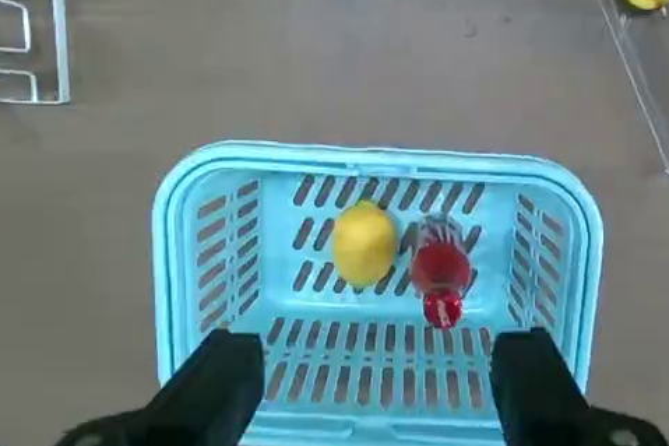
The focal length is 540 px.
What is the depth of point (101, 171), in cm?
55.6
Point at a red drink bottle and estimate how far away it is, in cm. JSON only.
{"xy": [440, 267], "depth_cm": 42.8}
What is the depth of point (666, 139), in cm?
55.0
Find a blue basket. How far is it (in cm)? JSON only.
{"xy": [189, 248], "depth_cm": 39.9}
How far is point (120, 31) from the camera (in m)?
0.53
